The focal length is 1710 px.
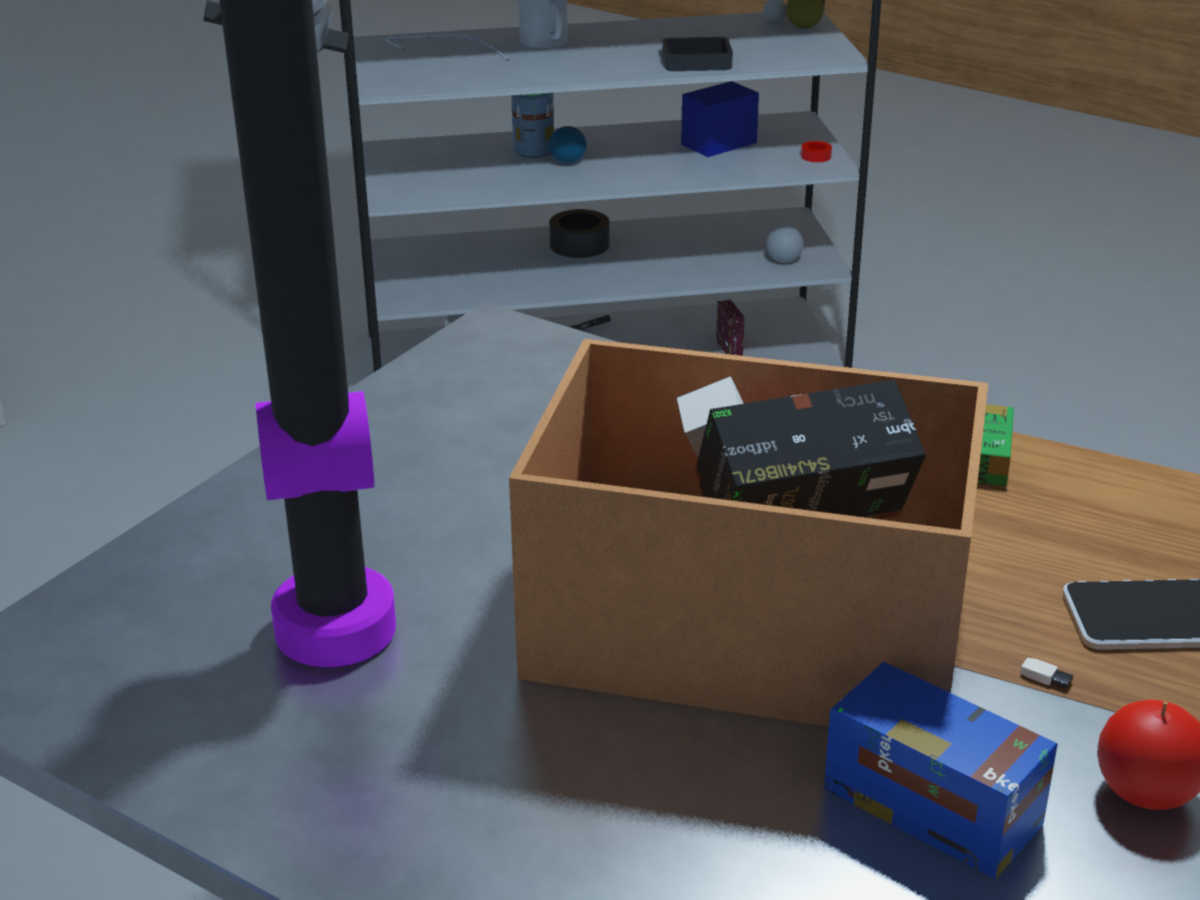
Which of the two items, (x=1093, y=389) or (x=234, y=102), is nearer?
(x=234, y=102)

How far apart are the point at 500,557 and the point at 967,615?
36.1 centimetres

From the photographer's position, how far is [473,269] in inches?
122.26

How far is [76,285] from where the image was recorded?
11.569ft

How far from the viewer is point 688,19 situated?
3081 mm

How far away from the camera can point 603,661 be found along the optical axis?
1.19 metres

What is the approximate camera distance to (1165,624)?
4.110ft

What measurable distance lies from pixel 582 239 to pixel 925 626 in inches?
82.24

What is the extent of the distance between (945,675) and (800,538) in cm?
13.7

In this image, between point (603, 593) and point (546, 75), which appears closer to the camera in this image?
point (603, 593)

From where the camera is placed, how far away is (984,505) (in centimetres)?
140.3

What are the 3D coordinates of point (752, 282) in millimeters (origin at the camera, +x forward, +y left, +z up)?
(3051, -272, 298)

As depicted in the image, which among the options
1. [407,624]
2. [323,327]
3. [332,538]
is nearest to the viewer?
[323,327]

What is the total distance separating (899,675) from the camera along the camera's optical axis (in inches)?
43.77

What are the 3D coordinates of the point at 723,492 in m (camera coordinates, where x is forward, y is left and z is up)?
(1.144, -0.082, -0.028)

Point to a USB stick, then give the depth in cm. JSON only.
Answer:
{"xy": [1045, 673], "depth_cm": 120.5}

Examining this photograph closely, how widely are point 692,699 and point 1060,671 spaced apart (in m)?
0.26

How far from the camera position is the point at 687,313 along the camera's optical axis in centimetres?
337.6
